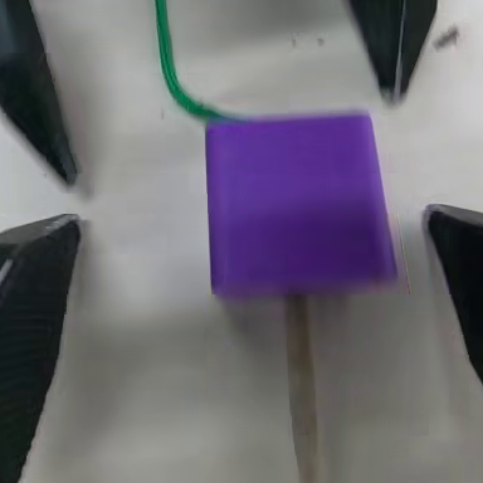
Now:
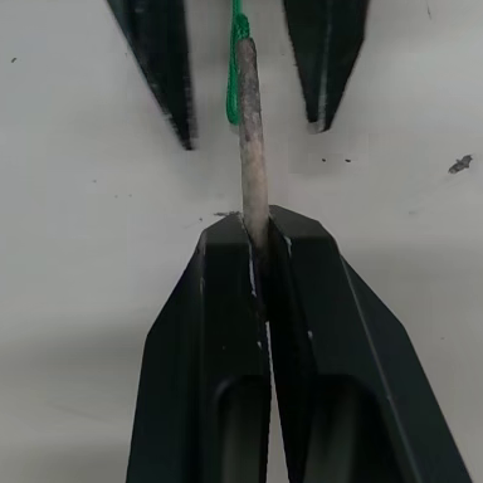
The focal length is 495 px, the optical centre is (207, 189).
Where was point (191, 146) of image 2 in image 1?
moved
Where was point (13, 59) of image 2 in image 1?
out of view
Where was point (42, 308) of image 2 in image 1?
hidden
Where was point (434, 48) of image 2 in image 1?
out of view
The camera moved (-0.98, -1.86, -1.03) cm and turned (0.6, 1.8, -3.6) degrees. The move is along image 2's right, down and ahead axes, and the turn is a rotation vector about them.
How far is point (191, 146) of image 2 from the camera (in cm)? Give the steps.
In image 1: it moved, so can't triangulate
Estimated depth ≈ 9.6 cm
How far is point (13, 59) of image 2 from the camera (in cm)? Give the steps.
In image 1: out of view, so can't triangulate
Estimated depth ≈ 13.3 cm
